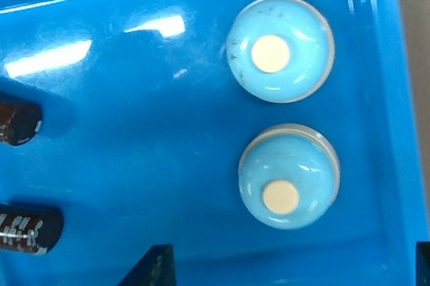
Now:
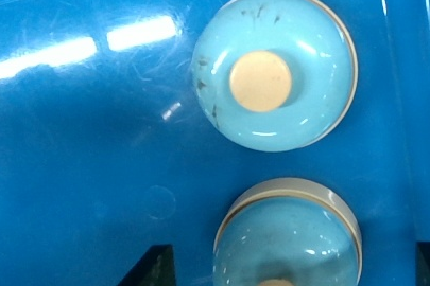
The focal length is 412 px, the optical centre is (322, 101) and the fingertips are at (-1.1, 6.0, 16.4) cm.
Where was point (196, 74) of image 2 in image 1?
[230, 50]
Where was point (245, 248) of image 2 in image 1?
[260, 163]
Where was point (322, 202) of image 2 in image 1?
[311, 138]
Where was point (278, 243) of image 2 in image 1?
[282, 159]
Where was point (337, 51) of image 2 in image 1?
[318, 36]
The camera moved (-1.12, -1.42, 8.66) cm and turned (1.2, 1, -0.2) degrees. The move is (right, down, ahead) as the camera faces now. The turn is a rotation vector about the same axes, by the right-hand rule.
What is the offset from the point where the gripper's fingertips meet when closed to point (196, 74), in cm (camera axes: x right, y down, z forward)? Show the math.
In image 1: (230, 50)
Lens distortion: small
Corrected for the turn = (230, 50) rotated by (-1.2, -1, 0.2) degrees = (223, 58)
Shift in x = 223 - 196 = 27 px
Pixels from centre = 223 - 322 = -99 px
Depth = (focal length * move right - pixels from centre * move ahead) / shift = (412 * (-1.12) - (-99) * 8.66) / 27 = (-461.44 - (-857.34)) / 27 = 395.9 / 27 = 14.7 cm
Right of the camera = (x - centre x) * depth / focal length = (196 - 322) * 14.7 / 412 = -4.5 cm
Down from the camera = (y - centre y) * depth / focal length = (74 - 101) * 14.7 / 412 = -1.0 cm
From the fingertips = (right, down, depth) - fingertips = (-4.5, -1.0, 14.7) - (-1.1, 6.0, 16.4) = (-3.4, -7.0, -1.7) cm
Is that point where the fingertips would close? no
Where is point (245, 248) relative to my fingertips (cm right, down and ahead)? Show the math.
In image 1: (260, 163)
Lens distortion: small
Corrected for the turn = (260, 163) rotated by (-1.2, -1, 0.2) degrees = (252, 172)
Shift in y = 172 - 248 = -76 px
Pixels from centre = 172 - 101 = 71 px
Depth = (focal length * move down - pixels from centre * move ahead) / shift = (412 * (-1.42) - 71 * 8.66) / (-76) = (-585.04 - 614.86) / (-76) = -1199.9 / (-76) = 15.8 cm
Right of the camera = (x - centre x) * depth / focal length = (245 - 322) * 15.8 / 412 = -3.0 cm
Down from the camera = (y - centre y) * depth / focal length = (248 - 101) * 15.8 / 412 = 5.6 cm
From the fingertips = (right, down, depth) - fingertips = (-3.0, 5.6, 15.8) - (-1.1, 6.0, 16.4) = (-1.9, -0.4, -0.6) cm
Is that point where the fingertips would close? yes
